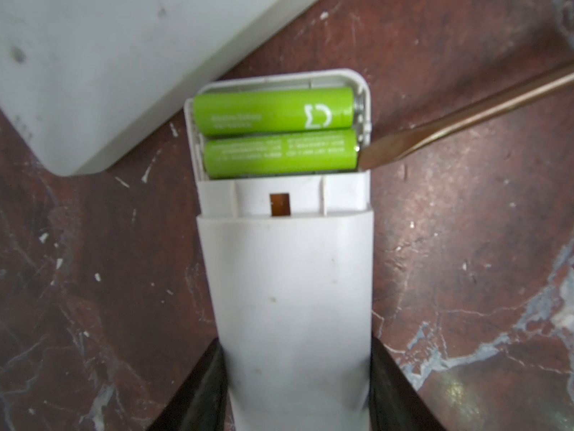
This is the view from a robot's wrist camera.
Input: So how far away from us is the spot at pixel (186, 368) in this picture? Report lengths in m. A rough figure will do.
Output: The spot at pixel (186, 368) sits about 0.11 meters away.
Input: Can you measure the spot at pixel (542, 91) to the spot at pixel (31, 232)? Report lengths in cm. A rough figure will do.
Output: Close to 19 centimeters.
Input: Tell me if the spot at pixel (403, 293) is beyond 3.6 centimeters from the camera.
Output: Yep
